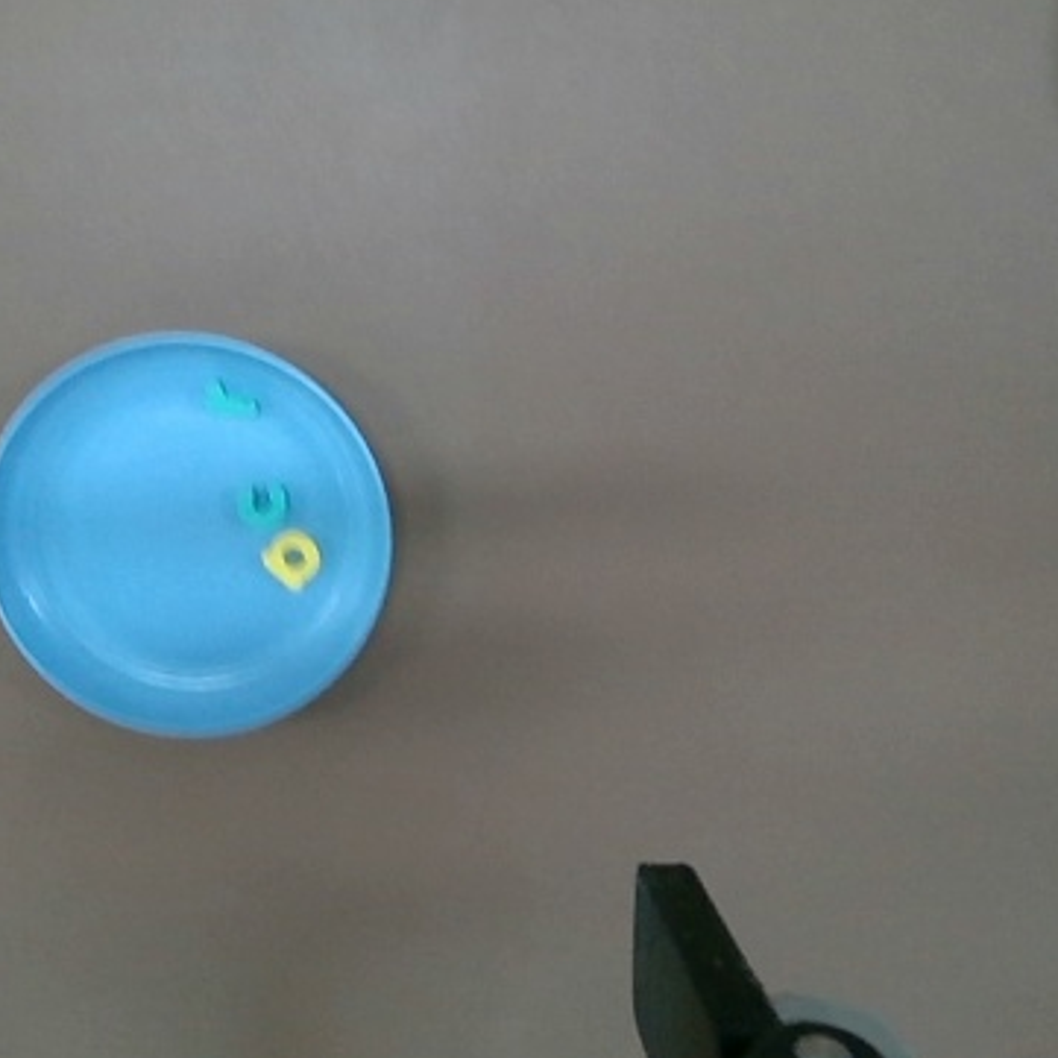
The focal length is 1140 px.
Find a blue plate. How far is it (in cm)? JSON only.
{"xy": [186, 517], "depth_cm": 56.3}
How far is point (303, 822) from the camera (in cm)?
59.9
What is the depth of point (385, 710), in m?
0.59
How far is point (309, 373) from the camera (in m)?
0.56
